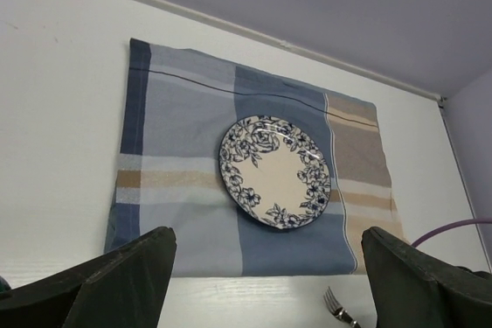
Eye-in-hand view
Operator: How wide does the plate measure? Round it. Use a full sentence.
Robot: The plate measures 21 centimetres across.
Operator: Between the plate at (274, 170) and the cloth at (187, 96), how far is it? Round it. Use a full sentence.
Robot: The actual distance between the cloth at (187, 96) and the plate at (274, 170) is close to 19 centimetres.
